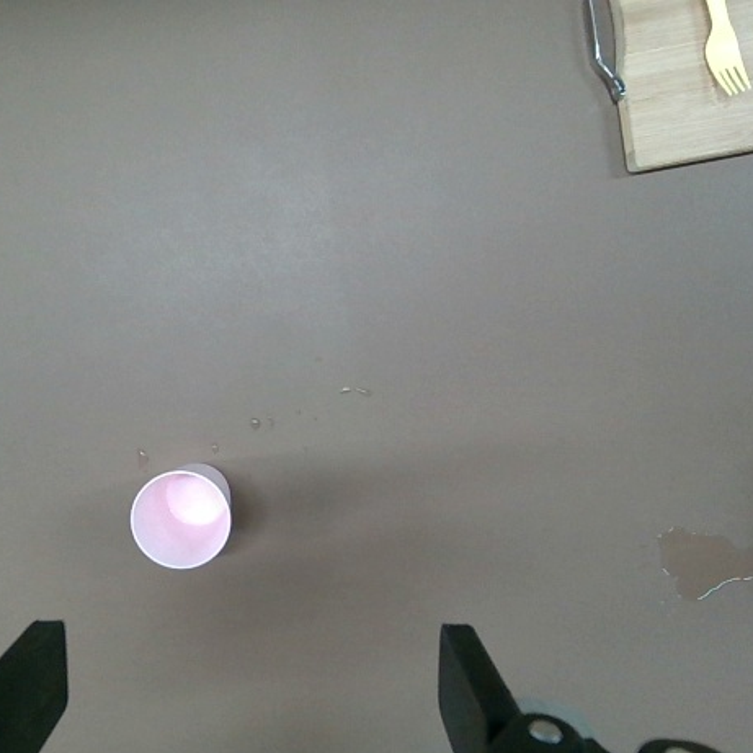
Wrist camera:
[request] does the tool need to go right to center on the pink cup
[reply] no
[request] How far forward along the tool axis does the pink cup sit relative to the gripper's fingertips?
[reply] 38.8 cm
